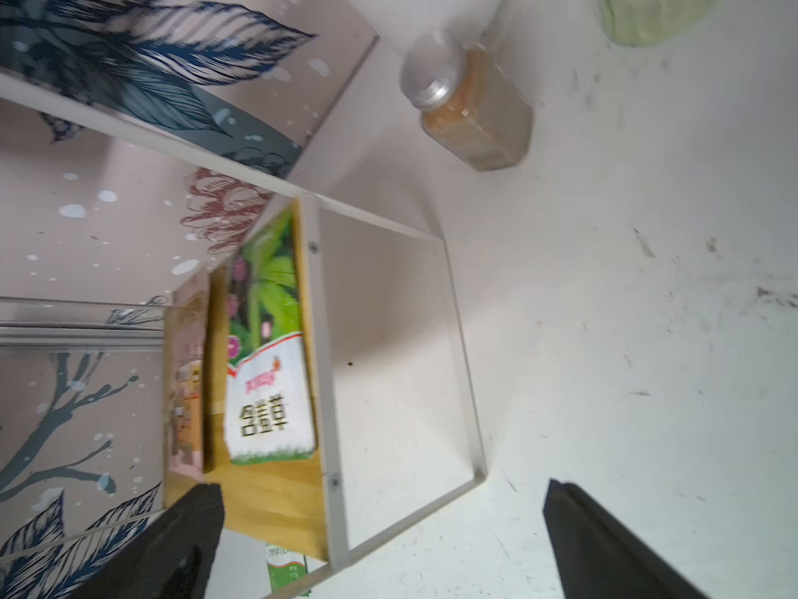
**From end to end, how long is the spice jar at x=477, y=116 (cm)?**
It comes to about 11.7 cm.

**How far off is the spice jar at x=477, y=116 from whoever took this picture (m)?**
0.233 m or so.

